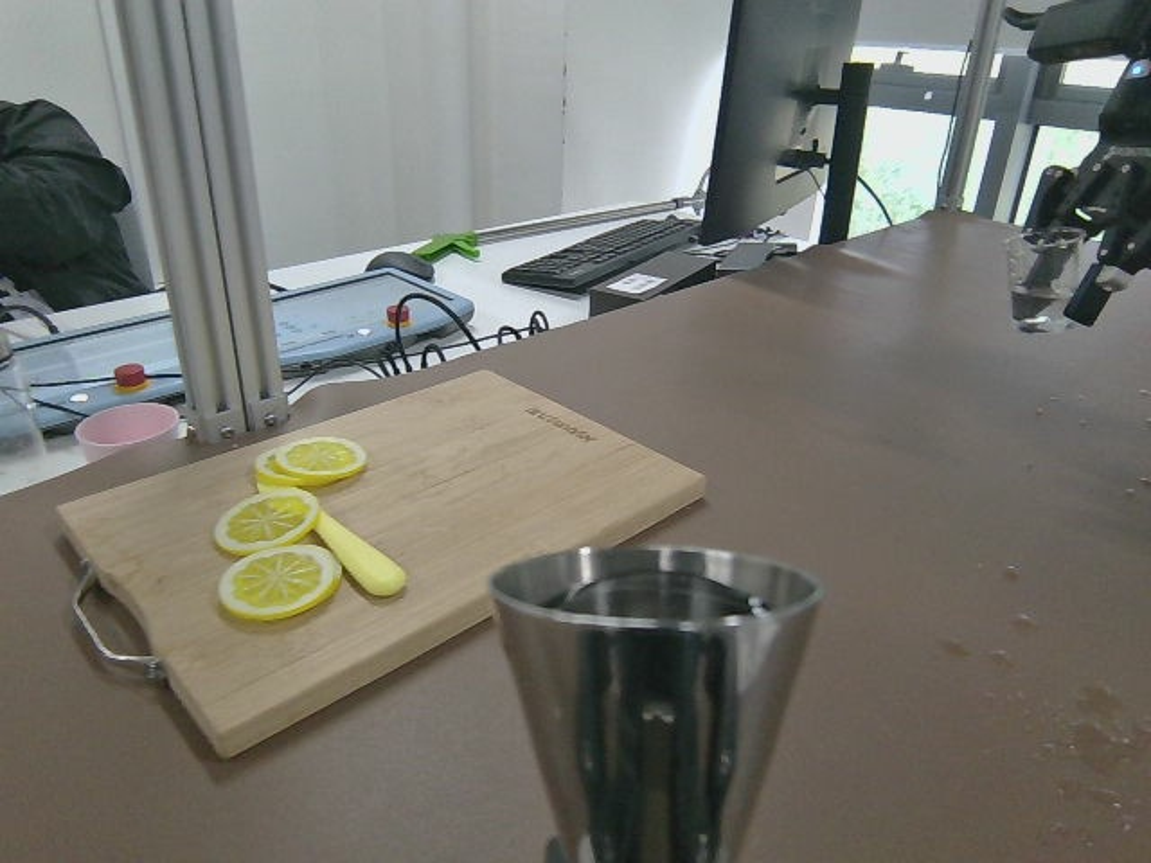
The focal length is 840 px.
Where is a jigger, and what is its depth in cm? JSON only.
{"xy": [653, 657], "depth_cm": 12.6}
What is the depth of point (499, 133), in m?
2.57
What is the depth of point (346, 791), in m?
0.35
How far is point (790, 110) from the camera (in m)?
1.10
